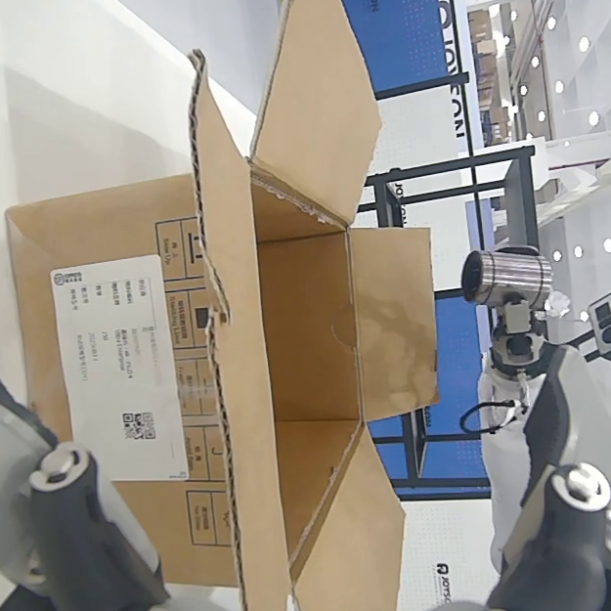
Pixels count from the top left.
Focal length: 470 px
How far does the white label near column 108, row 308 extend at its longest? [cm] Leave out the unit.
12.7
